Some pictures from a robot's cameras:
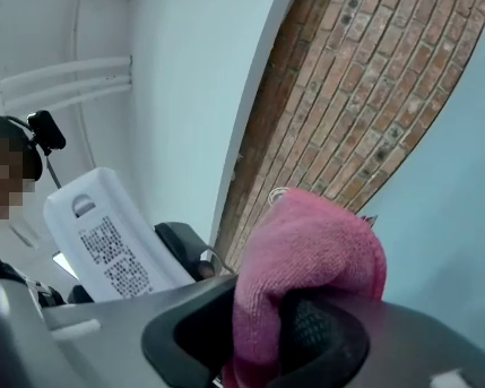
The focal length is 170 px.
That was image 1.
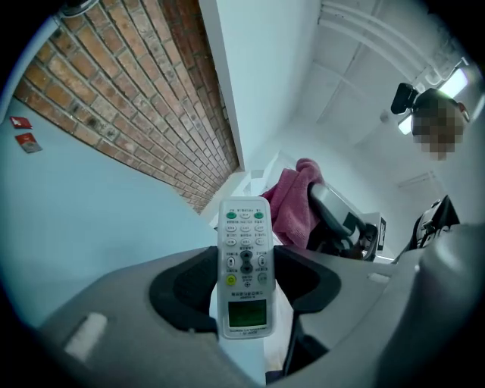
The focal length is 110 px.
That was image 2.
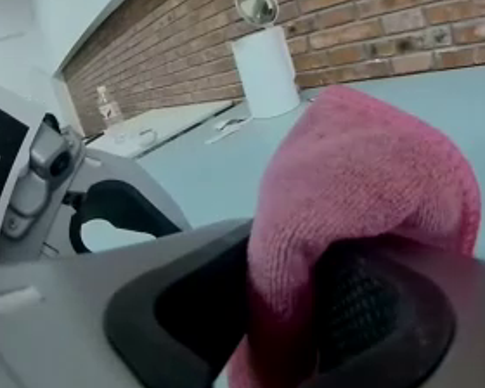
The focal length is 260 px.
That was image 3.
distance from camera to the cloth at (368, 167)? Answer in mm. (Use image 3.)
78 mm or so.

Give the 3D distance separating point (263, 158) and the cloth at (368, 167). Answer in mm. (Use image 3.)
Around 387 mm.

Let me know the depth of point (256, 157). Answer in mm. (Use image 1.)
I'd estimate 898 mm.

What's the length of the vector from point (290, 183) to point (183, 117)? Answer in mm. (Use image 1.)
About 740 mm apart.

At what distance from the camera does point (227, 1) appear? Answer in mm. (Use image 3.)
Roughly 772 mm.

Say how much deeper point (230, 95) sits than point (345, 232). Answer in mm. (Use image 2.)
454 mm farther.

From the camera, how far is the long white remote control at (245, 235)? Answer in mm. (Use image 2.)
I'd say 88 mm.

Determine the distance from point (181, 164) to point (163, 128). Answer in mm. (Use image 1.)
roughly 313 mm

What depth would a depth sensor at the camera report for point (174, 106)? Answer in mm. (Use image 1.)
Around 982 mm.

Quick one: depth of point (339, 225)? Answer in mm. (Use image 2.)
It's 103 mm away.

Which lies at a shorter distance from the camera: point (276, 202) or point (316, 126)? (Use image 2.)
Pretty sure it's point (276, 202).

